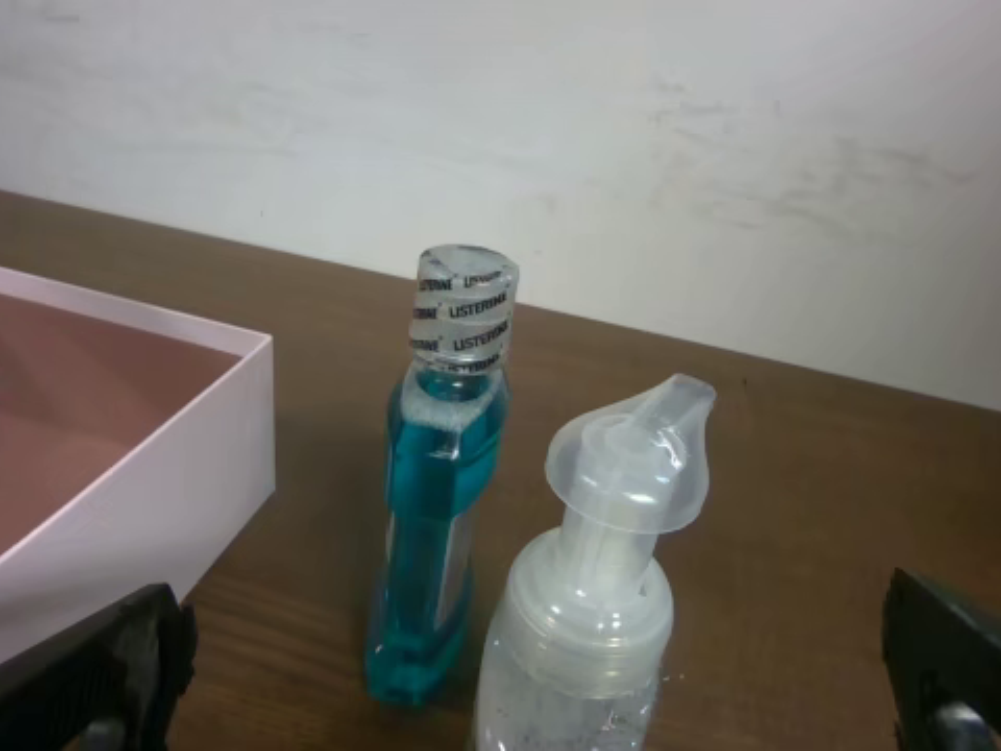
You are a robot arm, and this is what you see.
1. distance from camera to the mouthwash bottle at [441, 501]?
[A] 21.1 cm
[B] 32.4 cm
A
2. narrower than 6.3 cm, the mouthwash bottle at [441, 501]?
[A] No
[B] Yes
B
